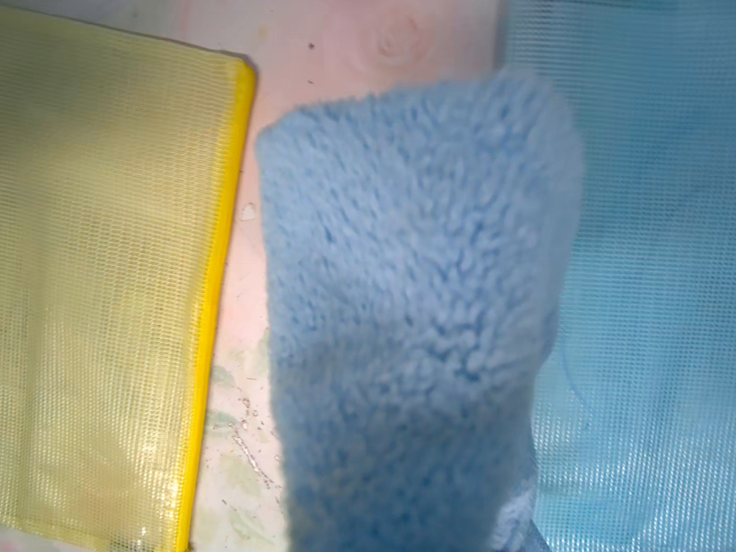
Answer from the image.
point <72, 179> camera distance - 0.264 meters
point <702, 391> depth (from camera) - 0.194 meters
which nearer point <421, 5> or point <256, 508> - point <421, 5>
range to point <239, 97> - 0.237 meters
